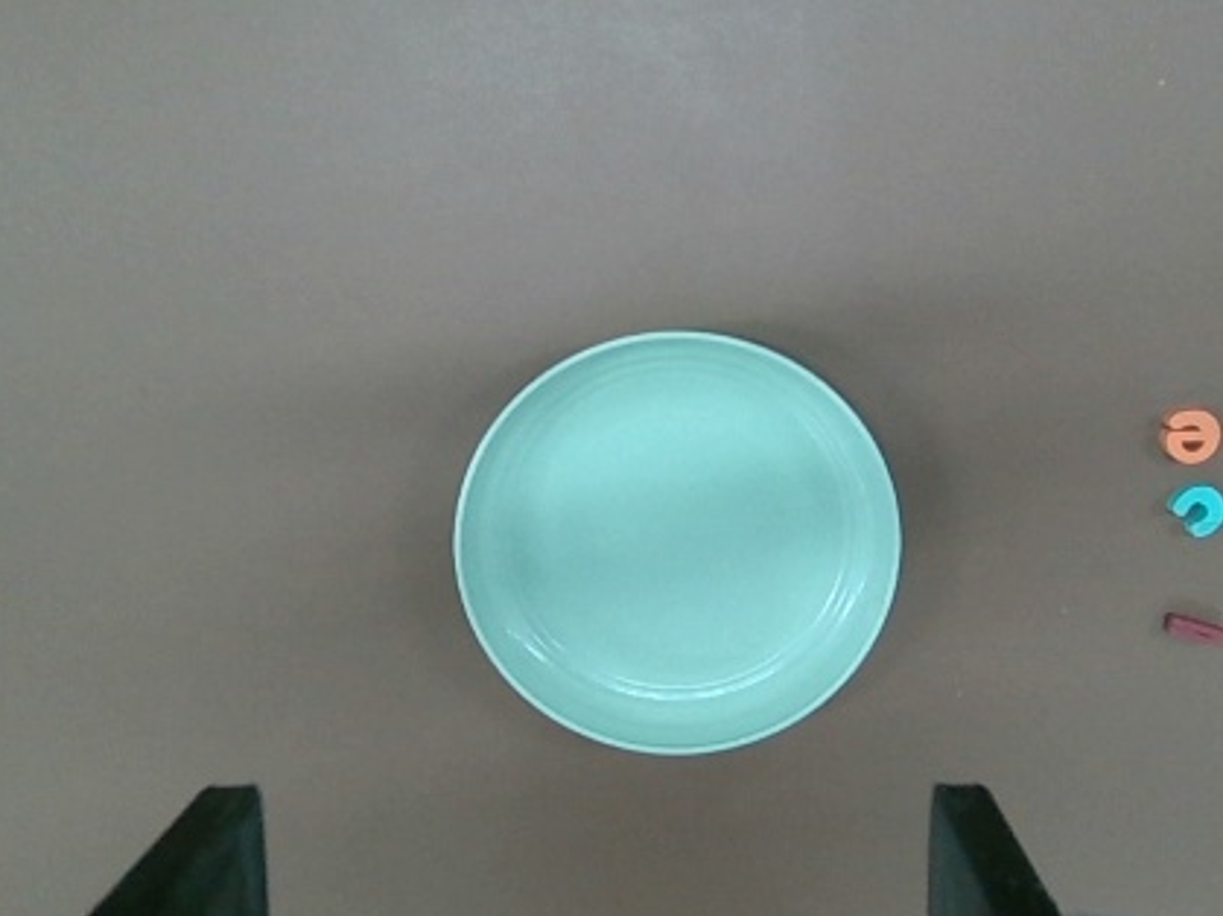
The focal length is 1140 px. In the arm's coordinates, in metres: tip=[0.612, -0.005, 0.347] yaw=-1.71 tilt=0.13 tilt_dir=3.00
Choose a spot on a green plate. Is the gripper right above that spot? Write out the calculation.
Green plate: at (678, 532)
Going straight down, the gripper lands at: (647, 353)
Offset right in the picture ~ 0.012 m
Offset up in the picture ~ -0.084 m
Picture right, in the arm's axes = (cos(yaw), sin(yaw)) = (cos(-1.71), sin(-1.71)) = (-0.139, -0.990)
Picture up, in the arm's axes = (-sin(yaw), cos(yaw)) = (0.990, -0.139)
Move = offset right * picture right + offset up * picture up = 0.012 * (-0.139, -0.990) + (-0.084) * (0.990, -0.139) = (-0.085, 0.000) m
New position = tip + move = (0.612, -0.005) + (-0.085, 0.000) = (0.527, -0.005) m
Length of the move = sqrt((-0.085)**2 + 0.000**2) = 0.085 m
Lined up (within 0.02 m)? 0.085 >= 0.02, so no
